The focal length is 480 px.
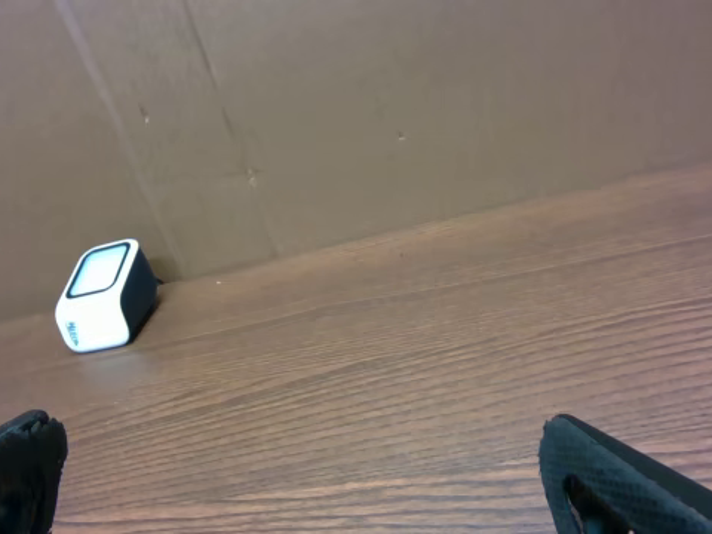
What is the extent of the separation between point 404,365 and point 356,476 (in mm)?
108

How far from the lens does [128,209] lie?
2.066ft

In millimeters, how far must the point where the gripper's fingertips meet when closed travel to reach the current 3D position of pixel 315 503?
234

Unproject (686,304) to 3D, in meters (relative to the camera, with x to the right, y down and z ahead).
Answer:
(0.245, 0.028, 0.379)

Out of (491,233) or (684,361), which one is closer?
(684,361)

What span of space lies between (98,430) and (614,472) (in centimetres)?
44.9

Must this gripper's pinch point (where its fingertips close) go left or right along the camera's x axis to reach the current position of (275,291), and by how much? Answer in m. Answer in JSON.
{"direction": "left", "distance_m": 0.088}

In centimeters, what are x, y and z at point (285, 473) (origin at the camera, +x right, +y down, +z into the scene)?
(-4.8, 14.1, 32.5)

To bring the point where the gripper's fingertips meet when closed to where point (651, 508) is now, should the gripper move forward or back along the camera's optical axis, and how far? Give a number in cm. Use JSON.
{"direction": "back", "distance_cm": 2.5}

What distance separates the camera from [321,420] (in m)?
0.362

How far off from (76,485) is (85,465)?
2.1cm

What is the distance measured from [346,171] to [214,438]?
35.5 cm

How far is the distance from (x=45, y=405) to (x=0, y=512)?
48.8 centimetres

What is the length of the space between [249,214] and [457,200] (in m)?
0.267

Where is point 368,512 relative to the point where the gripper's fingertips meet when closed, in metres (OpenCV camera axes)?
(0.016, 0.111, 0.191)

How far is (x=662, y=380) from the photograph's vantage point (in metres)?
0.323

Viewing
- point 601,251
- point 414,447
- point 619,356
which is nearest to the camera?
point 414,447

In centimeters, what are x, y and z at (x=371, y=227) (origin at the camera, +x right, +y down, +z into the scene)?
(1.9, -5.2, 63.5)

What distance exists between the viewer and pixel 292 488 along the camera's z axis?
31.2cm

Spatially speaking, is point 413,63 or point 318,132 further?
point 318,132

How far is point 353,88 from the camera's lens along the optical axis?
0.553 metres

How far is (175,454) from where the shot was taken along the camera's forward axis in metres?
0.365

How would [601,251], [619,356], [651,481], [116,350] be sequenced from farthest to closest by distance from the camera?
[116,350] > [601,251] > [619,356] > [651,481]

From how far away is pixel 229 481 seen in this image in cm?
33.0

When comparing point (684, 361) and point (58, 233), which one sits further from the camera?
point (58, 233)

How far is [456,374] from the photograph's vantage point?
14.64 inches

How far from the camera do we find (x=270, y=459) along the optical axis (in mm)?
339
